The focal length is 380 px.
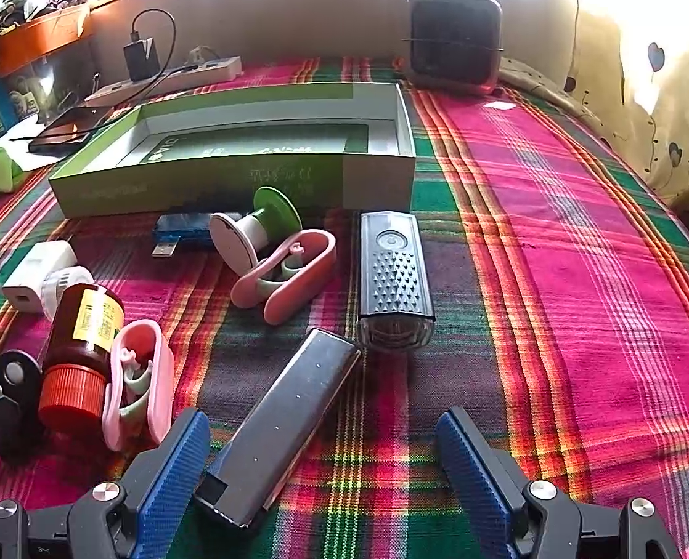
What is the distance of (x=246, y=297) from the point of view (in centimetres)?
15.3

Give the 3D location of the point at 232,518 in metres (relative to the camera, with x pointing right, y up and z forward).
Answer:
(-0.031, -0.066, 0.087)

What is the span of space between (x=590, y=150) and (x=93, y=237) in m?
0.435

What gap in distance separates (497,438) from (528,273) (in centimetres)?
9.2

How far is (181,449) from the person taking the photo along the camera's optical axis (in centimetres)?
8.3

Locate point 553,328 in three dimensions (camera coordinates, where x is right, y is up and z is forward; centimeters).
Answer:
(9.3, -2.0, 14.9)

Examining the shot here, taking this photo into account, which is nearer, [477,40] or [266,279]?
[266,279]

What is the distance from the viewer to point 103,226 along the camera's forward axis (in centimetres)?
21.1

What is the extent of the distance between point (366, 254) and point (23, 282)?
0.176 m

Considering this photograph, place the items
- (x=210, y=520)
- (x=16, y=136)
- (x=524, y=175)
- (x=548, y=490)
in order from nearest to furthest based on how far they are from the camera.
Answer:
(x=548, y=490) → (x=210, y=520) → (x=524, y=175) → (x=16, y=136)

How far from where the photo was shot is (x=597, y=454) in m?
0.105

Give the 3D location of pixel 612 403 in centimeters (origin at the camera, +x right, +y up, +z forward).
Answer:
(11.1, -4.7, 12.0)

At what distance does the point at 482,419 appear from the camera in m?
0.120

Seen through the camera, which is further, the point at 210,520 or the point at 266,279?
the point at 266,279

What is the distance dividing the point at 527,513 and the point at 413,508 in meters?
0.046

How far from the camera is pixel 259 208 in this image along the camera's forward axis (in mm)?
172

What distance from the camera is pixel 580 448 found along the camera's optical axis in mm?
108

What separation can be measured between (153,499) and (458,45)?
1.533ft

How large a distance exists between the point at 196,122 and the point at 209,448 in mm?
305

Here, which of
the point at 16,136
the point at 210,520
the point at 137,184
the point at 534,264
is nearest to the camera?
the point at 210,520

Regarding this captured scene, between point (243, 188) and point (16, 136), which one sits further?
point (16, 136)

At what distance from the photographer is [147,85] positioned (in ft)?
1.481

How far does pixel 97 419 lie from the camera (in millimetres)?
101
